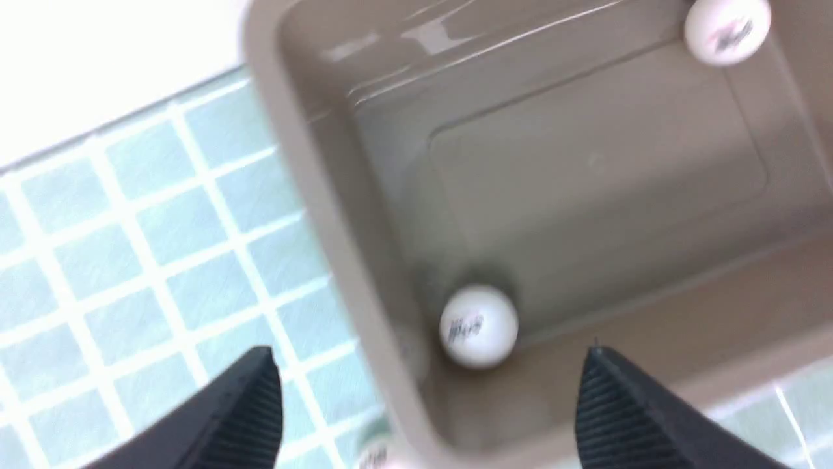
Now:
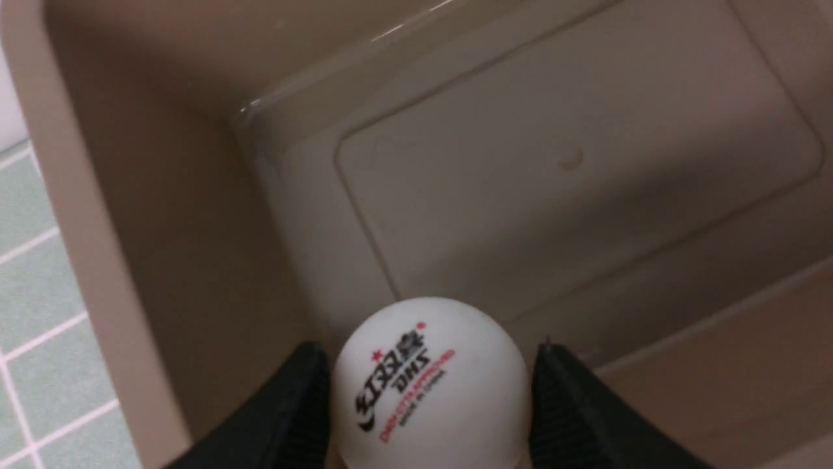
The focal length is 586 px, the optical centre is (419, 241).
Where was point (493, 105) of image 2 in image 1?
[548, 121]
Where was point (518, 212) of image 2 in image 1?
[560, 203]
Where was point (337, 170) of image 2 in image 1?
[428, 158]
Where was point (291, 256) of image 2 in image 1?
[390, 221]
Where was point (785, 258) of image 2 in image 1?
[734, 252]
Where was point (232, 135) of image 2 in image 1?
[349, 122]
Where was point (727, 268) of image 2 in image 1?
[696, 255]
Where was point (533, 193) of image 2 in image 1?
[572, 191]
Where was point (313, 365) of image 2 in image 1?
on the gripper
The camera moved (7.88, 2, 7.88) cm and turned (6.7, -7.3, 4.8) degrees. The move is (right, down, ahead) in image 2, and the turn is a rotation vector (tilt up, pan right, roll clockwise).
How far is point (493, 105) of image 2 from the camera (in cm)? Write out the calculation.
In image 1: (548, 121)
Lens distortion: small
With the camera's turn undone = (548, 121) rotated by (-6.7, 7.3, -4.8) degrees = (618, 174)
Shift in x = 618 − 493 = 125 px
Pixels from centre = 618 − 419 = 199 px
Depth = (focal length × move right − pixels from centre × move ahead) ÷ shift = (586 × 7.88 − 199 × 7.88) ÷ 125 = (4617.68 − 1568.12) ÷ 125 = 3049.56 ÷ 125 = 24.4 cm
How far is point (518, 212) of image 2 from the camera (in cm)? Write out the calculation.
In image 1: (560, 203)
Lens distortion: small
With the camera's turn undone = (560, 203) rotated by (-6.7, 7.3, -4.8) degrees = (641, 256)
Shift in x = 641 − 518 = 123 px
Pixels from centre = 641 − 419 = 222 px
Depth = (focal length × move right − pixels from centre × move ahead) ÷ shift = (586 × 7.88 − 222 × 7.88) ÷ 123 = (4617.68 − 1749.36) ÷ 123 = 2868.32 ÷ 123 = 23.3 cm
